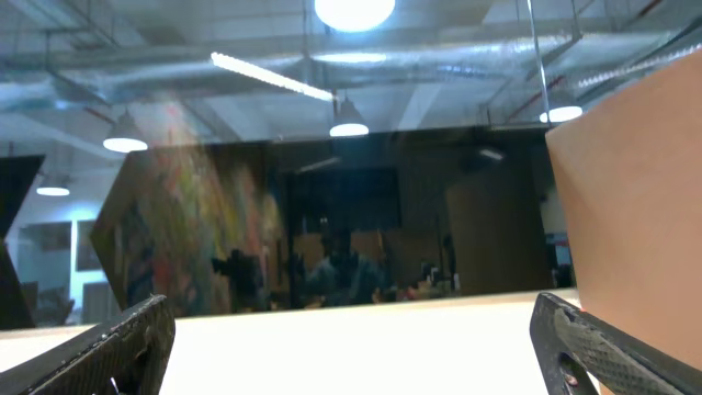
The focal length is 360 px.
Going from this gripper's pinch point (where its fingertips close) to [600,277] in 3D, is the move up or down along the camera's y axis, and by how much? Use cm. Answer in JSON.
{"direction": "down", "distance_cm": 11.9}

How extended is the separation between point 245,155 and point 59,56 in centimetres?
253.3

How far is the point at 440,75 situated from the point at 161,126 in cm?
201.8

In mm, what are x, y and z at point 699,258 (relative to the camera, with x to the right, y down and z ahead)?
(483, 86, 486)

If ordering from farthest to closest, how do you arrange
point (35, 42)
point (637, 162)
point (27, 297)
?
1. point (35, 42)
2. point (27, 297)
3. point (637, 162)

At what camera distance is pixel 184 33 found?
2.53 meters

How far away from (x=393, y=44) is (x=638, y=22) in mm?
1814

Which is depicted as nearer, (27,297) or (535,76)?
(27,297)

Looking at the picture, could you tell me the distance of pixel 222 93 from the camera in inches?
99.03

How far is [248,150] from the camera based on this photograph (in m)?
0.93

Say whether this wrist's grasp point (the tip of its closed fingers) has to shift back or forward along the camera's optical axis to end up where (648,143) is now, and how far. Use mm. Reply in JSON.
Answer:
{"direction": "forward", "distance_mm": 458}

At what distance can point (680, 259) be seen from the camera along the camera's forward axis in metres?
0.51

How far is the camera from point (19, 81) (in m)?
2.49

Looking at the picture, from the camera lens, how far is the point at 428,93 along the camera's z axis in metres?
2.57

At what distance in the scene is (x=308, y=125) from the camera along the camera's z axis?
2.53 metres

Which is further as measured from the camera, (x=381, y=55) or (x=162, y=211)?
(x=381, y=55)

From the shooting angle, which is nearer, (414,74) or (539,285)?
(539,285)

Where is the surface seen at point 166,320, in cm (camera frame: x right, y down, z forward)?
(-4.6, 3.2, 8.9)

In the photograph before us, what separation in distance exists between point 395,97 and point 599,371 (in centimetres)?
261.6

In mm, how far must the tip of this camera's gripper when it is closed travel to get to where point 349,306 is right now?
808

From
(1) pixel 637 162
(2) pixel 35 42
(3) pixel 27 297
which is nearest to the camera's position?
(1) pixel 637 162

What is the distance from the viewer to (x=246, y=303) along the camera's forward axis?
86.2 centimetres

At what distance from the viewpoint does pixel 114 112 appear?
249.1 cm

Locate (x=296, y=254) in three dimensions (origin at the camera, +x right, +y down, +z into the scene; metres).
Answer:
(-0.128, 0.145, 0.890)

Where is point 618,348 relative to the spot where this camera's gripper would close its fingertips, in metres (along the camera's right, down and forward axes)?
(0.050, -0.007, -0.030)

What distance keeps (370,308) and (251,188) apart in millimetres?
424

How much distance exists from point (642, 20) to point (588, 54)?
18.22 inches
